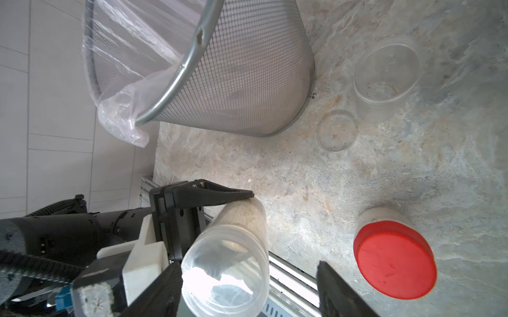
**Where's the lid at x=394, y=256 relative to the claw, left or right?
A: left
B: right**
B

**Determine if the end effector, advanced 15 centimeters along its pointing direction, would still be short of the lid at x=394, y=256.
A: No
B: Yes**
A

